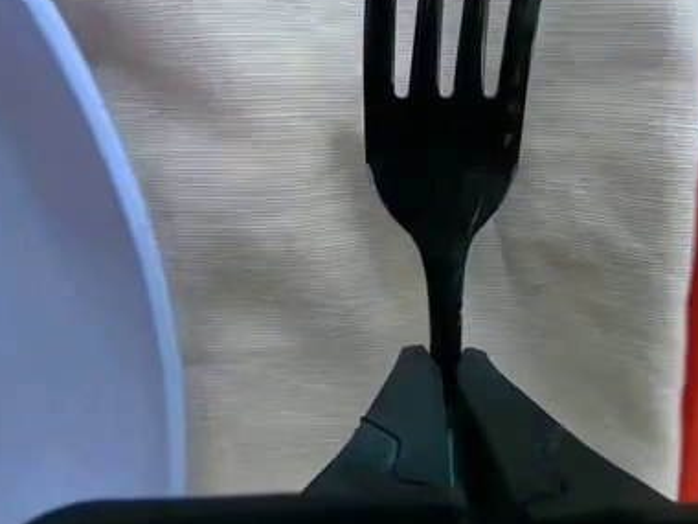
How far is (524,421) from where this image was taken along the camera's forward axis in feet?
0.24

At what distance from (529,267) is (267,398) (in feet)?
0.19

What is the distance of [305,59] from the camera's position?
112 millimetres

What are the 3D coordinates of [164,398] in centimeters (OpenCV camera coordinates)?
(-3.6, 2.7, 12.1)

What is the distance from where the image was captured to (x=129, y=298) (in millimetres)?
119

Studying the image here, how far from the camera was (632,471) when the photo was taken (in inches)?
4.58

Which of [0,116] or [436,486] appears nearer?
[436,486]

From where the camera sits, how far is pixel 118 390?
0.12m

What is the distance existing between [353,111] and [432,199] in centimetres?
2.6

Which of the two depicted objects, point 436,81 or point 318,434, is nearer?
point 436,81

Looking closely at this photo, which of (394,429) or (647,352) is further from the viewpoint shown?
(647,352)

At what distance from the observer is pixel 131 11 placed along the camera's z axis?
0.362 feet

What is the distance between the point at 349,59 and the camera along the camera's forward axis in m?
0.11

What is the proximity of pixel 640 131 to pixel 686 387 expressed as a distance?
0.05 metres

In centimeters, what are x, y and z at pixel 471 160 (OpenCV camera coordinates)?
(2.1, -1.7, 10.0)

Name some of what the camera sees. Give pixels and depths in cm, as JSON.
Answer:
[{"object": "beige napkin", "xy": [270, 219], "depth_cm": 11.6}, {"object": "black fork", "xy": [450, 109], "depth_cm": 10.0}]

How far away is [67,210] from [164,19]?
4.0cm

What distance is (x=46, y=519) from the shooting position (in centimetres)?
3.6
